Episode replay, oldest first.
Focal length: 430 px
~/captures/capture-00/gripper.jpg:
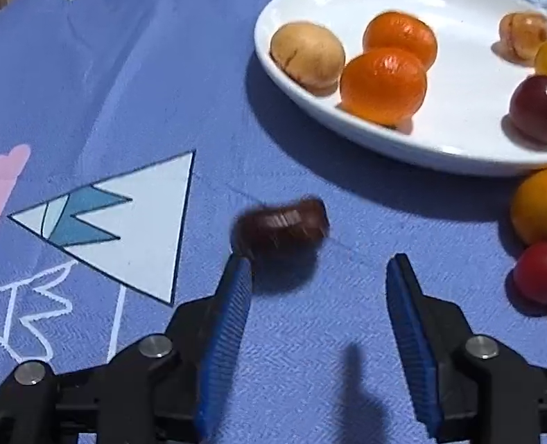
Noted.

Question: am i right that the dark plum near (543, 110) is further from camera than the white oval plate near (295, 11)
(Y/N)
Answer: N

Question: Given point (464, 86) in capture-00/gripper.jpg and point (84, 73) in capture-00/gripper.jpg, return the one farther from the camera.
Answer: point (84, 73) in capture-00/gripper.jpg

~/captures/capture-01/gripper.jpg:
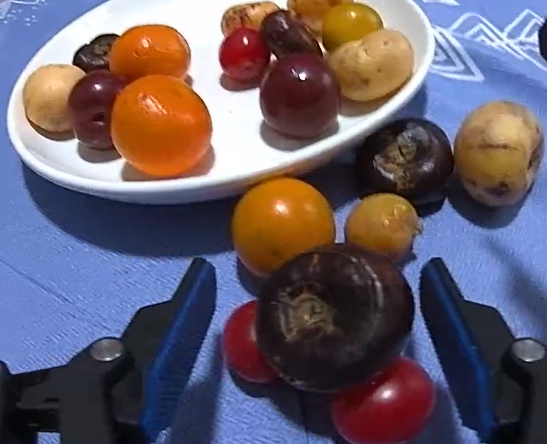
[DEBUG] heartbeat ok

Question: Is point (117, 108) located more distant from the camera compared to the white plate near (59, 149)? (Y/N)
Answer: N

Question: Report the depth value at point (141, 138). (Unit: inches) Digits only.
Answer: 6.6

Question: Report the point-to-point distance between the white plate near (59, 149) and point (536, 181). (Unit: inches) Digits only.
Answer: 9.7

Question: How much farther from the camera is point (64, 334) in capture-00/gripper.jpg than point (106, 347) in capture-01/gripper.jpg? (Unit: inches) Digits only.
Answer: 3.3

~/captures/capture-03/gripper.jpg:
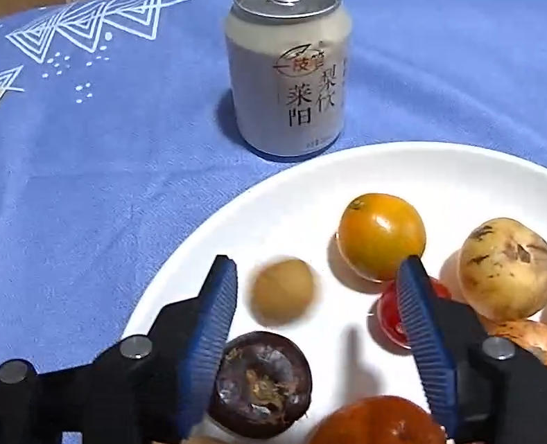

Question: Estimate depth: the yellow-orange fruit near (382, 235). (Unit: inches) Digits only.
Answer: 6.4

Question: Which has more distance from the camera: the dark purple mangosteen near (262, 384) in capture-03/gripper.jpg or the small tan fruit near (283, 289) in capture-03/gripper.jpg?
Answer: small tan fruit

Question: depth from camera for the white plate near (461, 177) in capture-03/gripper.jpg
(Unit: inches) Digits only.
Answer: 7.6

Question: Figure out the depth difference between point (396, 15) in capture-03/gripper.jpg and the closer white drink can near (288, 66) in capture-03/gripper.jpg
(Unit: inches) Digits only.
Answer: 5.2

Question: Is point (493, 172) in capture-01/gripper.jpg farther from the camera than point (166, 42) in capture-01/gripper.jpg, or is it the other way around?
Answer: point (166, 42) in capture-01/gripper.jpg

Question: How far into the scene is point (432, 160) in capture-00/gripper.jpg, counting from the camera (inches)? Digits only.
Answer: 7.0

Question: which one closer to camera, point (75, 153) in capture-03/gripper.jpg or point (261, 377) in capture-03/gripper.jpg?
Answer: point (261, 377) in capture-03/gripper.jpg

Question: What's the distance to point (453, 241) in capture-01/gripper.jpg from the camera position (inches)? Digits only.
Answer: 6.5

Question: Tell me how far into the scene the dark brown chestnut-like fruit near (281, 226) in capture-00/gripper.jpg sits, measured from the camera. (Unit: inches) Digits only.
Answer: 6.3

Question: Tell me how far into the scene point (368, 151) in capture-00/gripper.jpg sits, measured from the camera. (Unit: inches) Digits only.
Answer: 8.9

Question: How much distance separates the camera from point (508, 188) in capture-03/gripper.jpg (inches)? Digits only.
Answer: 7.4

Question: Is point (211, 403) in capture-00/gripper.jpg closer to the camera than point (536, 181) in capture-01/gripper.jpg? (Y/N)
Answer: Y

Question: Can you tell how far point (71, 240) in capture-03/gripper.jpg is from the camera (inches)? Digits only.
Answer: 8.5

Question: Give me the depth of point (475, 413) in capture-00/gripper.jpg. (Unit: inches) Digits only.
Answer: 2.5

